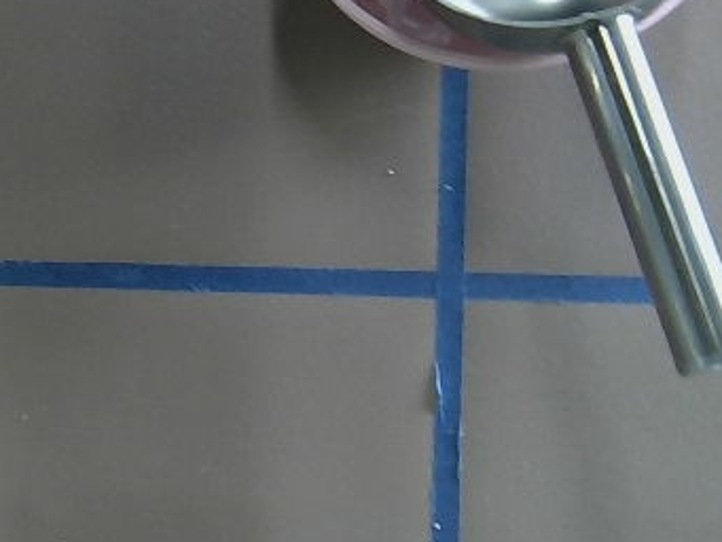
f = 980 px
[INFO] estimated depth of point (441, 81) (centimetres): 36.9
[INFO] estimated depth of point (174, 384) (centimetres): 36.3
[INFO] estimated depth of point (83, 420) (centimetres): 36.1
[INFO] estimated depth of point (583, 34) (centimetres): 27.1
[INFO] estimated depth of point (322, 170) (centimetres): 36.6
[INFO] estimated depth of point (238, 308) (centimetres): 36.4
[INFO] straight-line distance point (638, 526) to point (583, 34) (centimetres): 18.7
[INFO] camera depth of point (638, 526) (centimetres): 36.8
